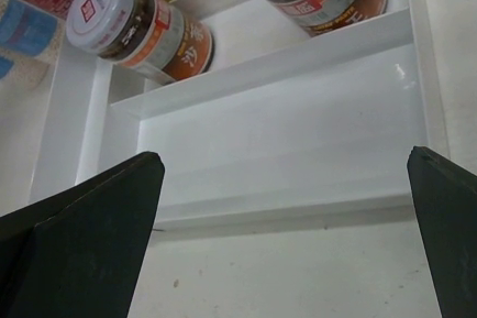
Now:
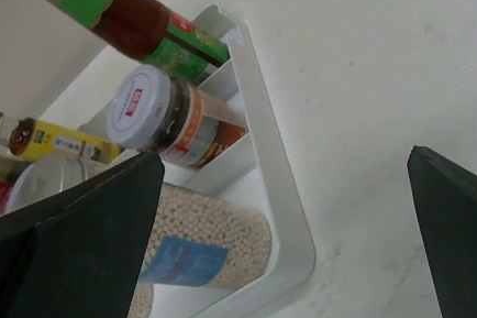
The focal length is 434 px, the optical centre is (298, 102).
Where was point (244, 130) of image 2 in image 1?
[384, 1]
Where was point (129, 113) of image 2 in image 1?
out of view
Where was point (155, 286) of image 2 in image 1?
[224, 145]
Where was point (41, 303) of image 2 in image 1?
on the gripper
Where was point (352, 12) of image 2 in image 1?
out of view
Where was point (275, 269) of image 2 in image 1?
hidden
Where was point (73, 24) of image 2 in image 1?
out of view
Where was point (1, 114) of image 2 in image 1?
out of view
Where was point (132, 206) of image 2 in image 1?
on the gripper
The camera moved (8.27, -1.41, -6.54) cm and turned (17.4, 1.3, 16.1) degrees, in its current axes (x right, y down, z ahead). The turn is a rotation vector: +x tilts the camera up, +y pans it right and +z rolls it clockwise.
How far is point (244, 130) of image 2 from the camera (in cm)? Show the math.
Same point in image 1: (384, 1)
Lens distortion: small
Without the rotation = (384, 1) rotated by (-17.4, -1.3, -16.1) degrees = (359, 115)
Shift in x = 359 - 244 = 115 px
Pixels from centre = 359 - 298 = 61 px
Depth = (focal length * move right - pixels from centre * move ahead) / shift = (434 * 8.27 - 61 * (-6.54)) / 115 = (3589.18 - (-398.94)) / 115 = 3988.12 / 115 = 34.7 cm
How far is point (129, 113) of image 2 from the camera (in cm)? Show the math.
Same point in image 1: out of view, so can't triangulate
Depth by eye: about 30.2 cm
